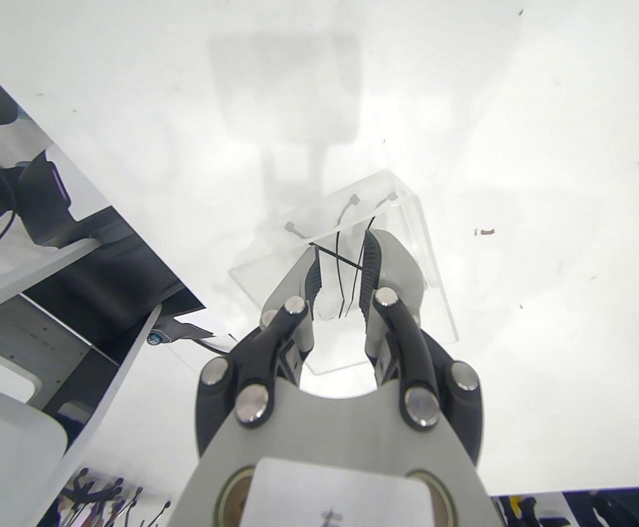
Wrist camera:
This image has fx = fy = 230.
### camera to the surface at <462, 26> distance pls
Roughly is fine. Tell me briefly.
It's about 95 mm away.

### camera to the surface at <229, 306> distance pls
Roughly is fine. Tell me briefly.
It's about 178 mm away.

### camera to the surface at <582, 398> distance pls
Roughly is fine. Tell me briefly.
It's about 229 mm away.

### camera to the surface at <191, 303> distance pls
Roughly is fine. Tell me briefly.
It's about 590 mm away.

